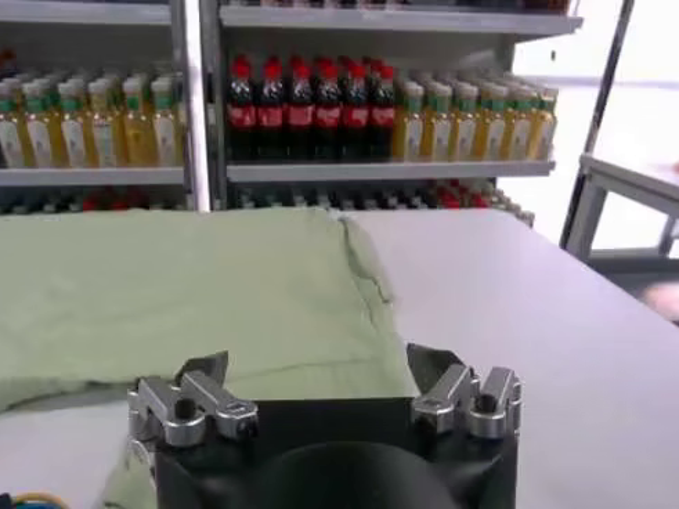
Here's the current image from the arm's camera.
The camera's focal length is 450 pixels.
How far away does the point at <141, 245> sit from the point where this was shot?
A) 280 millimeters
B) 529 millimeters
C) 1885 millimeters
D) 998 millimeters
B
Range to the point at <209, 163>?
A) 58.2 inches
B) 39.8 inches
B
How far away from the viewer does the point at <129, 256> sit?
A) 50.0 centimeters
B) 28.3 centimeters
A
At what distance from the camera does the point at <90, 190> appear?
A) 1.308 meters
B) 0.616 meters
A
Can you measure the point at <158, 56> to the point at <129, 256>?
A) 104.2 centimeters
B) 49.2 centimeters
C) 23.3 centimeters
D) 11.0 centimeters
A
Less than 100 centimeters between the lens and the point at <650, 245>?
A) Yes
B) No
B
